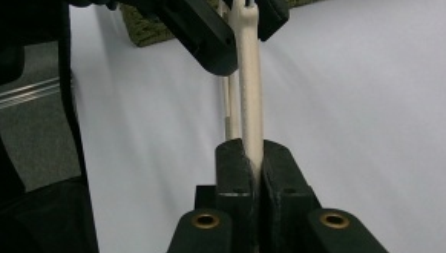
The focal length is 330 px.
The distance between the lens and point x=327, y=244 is 6.3 cm.
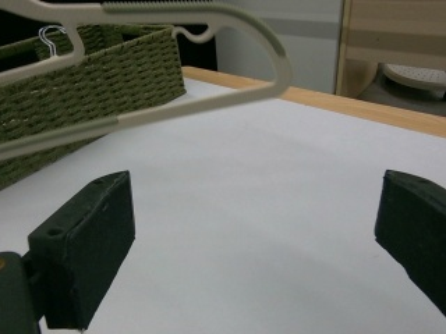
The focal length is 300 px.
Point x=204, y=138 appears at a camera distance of 44.2 cm.
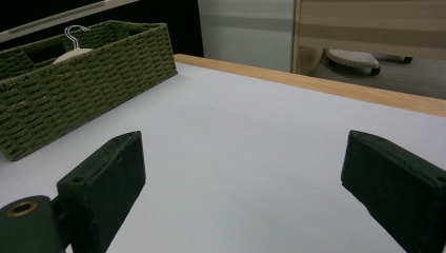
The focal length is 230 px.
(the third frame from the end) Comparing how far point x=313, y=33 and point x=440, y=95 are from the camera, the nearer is point x=440, y=95.
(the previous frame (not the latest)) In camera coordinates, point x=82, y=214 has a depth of 7.1 cm.
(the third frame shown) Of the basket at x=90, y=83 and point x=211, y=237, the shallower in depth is point x=211, y=237.
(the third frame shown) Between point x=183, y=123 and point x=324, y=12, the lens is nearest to point x=183, y=123.
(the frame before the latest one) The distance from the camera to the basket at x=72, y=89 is 42.6 cm.
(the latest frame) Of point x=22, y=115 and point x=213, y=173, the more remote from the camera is point x=22, y=115.
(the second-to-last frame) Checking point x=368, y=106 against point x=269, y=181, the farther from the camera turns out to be point x=368, y=106.
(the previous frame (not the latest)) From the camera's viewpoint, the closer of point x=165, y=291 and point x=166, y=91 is point x=165, y=291.
